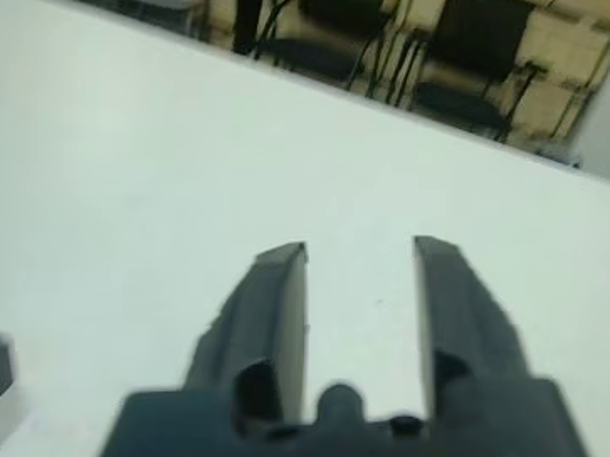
The depth of the spot at pixel (315, 59) is 271cm.
The estimated distance from the spot at pixel (315, 59) to the spot at pixel (336, 274) is 258cm.
Between the spot at pixel (234, 279) and the spot at pixel (602, 160), the one that lies farther from the camera is the spot at pixel (602, 160).
The straight-line distance between the spot at pixel (457, 42) and the spot at pixel (602, 160) is 107cm.
The nearer to the camera, of the spot at pixel (323, 284) and the spot at pixel (457, 42), is the spot at pixel (323, 284).
The distance from the spot at pixel (323, 284) to the spot at pixel (234, 279) is 5cm.
The spot at pixel (336, 274) appears at a camera distance of 29cm.
